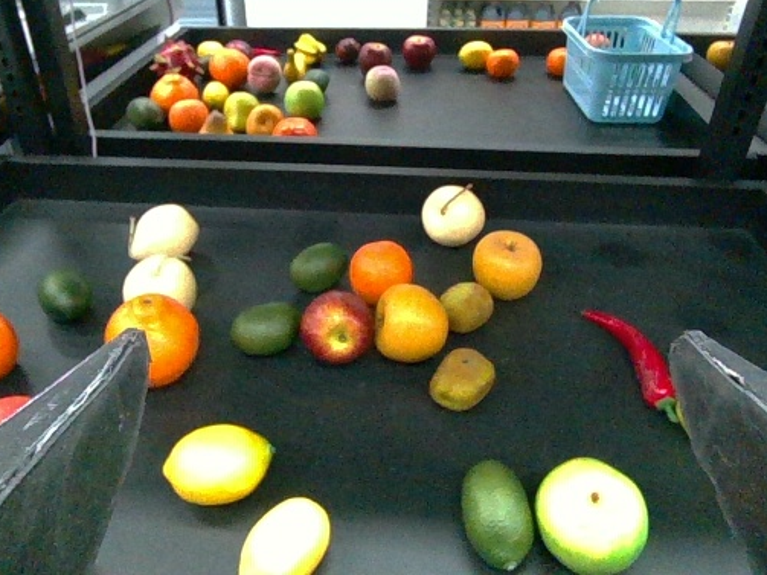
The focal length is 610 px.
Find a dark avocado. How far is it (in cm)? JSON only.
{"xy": [266, 327], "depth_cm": 68.4}
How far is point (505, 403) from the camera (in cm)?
63.2
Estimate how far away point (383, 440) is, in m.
0.60
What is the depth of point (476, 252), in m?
0.79
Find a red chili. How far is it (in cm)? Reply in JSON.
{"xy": [638, 357], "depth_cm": 66.2}
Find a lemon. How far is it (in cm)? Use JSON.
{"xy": [220, 465], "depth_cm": 52.3}
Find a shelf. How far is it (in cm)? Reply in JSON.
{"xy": [555, 417], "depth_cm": 61.6}
